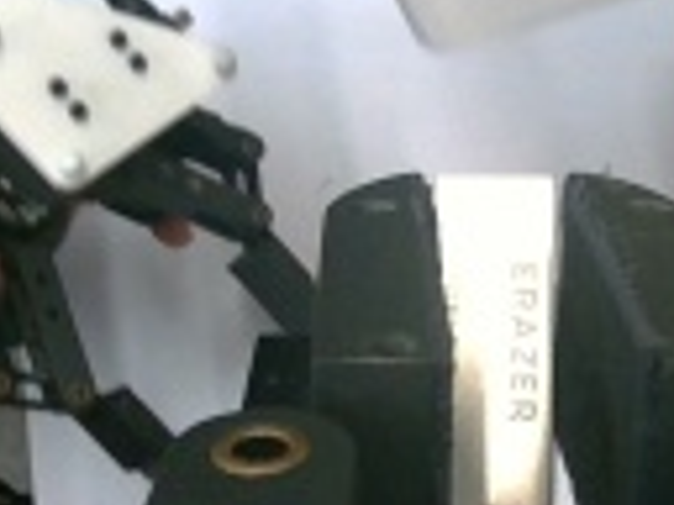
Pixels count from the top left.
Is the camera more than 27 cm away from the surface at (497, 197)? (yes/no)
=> No.
